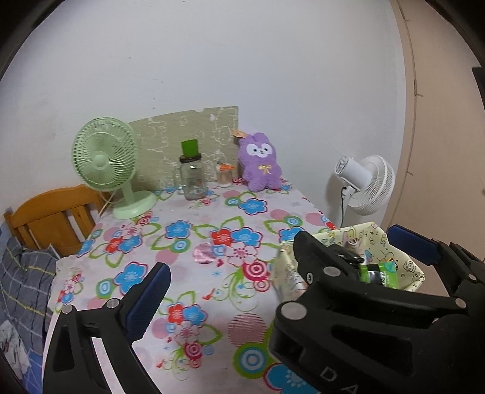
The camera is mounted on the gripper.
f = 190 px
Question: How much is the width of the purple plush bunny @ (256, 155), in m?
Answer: 0.116 m

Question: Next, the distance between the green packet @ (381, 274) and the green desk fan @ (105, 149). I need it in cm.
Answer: 60.8 cm

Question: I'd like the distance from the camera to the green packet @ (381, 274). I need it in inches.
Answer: 7.3 in

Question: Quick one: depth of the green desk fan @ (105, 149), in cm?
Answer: 35.7 cm

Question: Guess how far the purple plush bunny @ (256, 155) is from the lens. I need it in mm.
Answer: 606 mm

